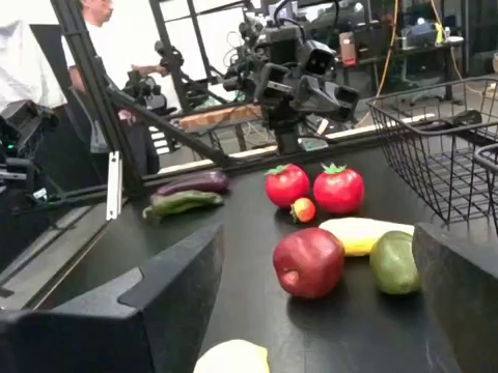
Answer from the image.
If the camera's view of one object were obstructed by the other after lining them up, which would be doing the obstructing, the avocado or the red tomato at 339,182?
=> The avocado
Starting at the camera, which would the arm touch after the longer straight move, the red tomato at 339,182 or the dark red apple?
=> The red tomato
If the avocado shifted slightly left in the frame, would the horizontal distance between the avocado and the eggplant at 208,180 shrink?
=> Yes
If this photo were rotated 180 degrees, which side of the avocado would the dark red apple be on: right or left?
=> Right
Putting the red tomato at 339,182 and the eggplant in a lunchbox without changing their sideways order in the image, on which side does the red tomato at 339,182 end up: right or left?
=> Right
Scanning this photo from bottom to top, which do you reach first, the avocado or the eggplant?
=> The avocado
